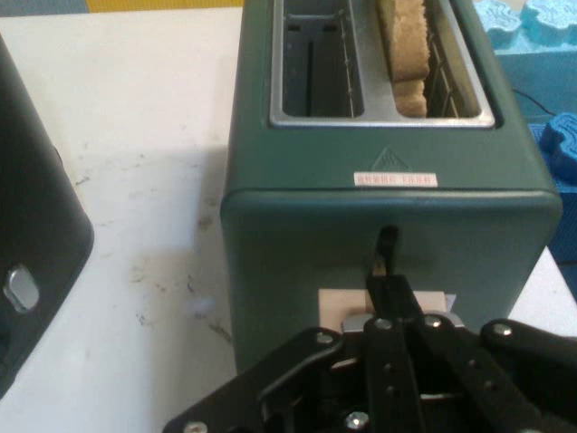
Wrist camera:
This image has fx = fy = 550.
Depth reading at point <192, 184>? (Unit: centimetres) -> 41.8
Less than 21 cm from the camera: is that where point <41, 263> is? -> no
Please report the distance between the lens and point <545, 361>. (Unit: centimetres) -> 12.9
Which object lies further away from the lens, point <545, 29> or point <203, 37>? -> point <545, 29>
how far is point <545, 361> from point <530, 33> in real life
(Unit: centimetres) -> 104.9
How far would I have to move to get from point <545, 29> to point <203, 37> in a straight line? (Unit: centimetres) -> 72.8
